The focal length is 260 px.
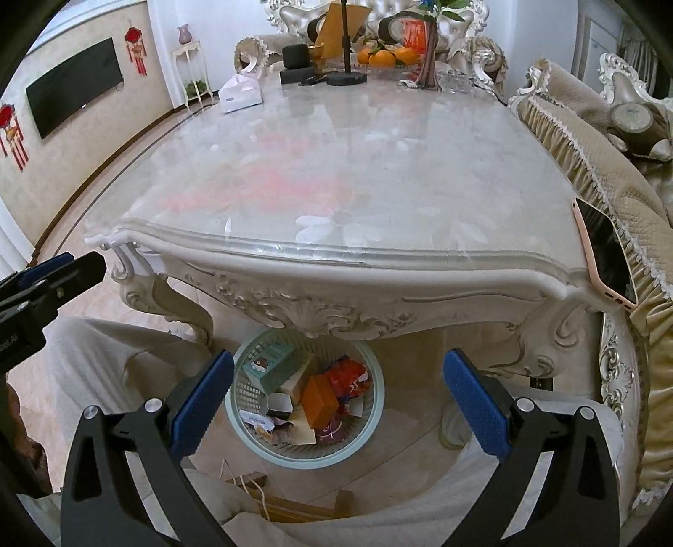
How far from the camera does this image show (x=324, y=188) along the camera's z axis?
0.232m

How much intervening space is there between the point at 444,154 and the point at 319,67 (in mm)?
641

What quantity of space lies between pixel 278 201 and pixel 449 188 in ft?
0.540

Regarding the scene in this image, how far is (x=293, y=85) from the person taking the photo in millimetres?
554

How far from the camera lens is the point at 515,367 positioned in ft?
1.122

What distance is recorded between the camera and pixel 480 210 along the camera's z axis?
20.7cm

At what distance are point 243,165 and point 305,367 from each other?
1.155 feet

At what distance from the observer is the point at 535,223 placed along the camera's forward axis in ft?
0.646

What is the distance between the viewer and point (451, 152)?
0.899 ft

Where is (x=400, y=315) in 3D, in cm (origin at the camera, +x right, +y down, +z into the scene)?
(7.1, 4.4, 29.5)

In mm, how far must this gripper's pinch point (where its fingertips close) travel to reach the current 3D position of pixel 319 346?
377

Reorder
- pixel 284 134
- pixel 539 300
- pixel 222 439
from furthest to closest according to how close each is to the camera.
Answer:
pixel 222 439, pixel 284 134, pixel 539 300

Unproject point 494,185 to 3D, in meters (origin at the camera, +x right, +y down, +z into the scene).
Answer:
(0.169, -0.101, 0.232)

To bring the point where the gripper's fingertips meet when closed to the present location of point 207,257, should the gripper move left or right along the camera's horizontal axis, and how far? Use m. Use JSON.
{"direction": "left", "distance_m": 0.117}

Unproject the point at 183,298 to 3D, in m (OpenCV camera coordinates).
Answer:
(-0.354, 0.047, 0.506)

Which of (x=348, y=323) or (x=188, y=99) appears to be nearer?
(x=348, y=323)

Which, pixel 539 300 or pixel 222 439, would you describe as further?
pixel 222 439

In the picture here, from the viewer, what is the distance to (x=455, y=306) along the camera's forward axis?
0.272 meters

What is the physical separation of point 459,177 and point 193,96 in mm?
4002

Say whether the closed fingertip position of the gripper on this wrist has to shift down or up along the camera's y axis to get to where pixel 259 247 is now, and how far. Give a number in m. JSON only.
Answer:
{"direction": "up", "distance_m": 0.060}

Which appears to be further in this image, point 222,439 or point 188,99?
point 188,99

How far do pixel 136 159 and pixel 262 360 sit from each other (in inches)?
106.64

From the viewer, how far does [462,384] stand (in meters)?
0.088

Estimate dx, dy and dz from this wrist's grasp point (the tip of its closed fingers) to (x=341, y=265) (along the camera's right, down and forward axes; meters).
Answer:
(0.000, -0.045, 0.057)

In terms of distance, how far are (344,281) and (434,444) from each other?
1.743 feet

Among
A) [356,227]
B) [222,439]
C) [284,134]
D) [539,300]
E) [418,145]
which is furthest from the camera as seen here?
[222,439]

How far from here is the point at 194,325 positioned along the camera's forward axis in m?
0.562
